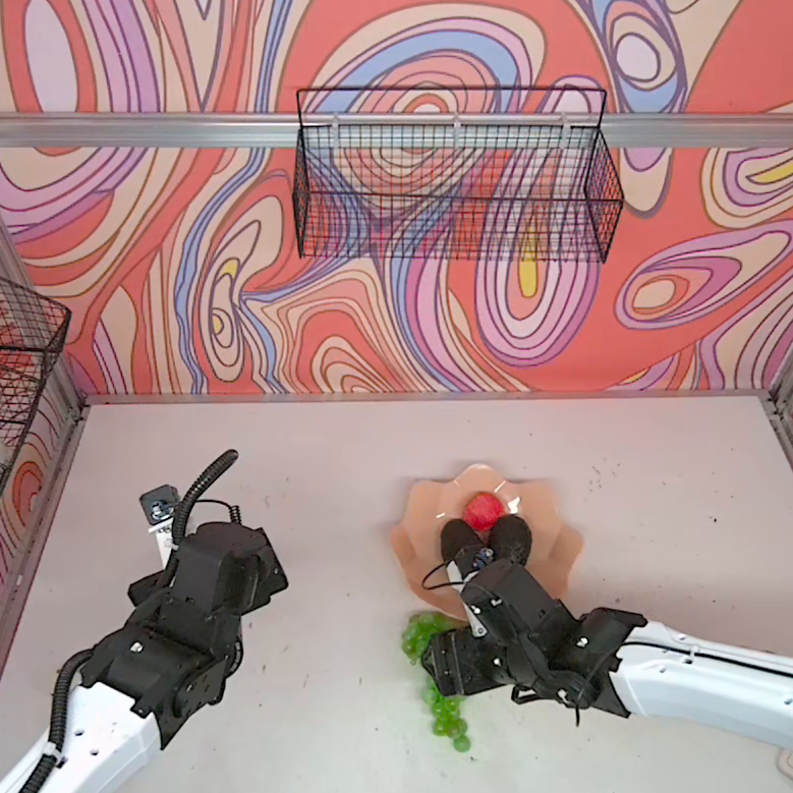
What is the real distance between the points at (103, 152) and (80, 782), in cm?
79.6
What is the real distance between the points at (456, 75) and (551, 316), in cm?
39.7
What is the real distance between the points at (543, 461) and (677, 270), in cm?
34.6
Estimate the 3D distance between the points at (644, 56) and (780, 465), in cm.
63.6
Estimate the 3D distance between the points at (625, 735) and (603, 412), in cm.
55.7
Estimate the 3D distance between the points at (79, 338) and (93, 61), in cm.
42.9
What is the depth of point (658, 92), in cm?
92.0
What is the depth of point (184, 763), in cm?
85.9
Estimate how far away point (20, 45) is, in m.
0.857
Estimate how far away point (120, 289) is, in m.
1.110
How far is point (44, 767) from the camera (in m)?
0.474
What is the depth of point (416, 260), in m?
1.104
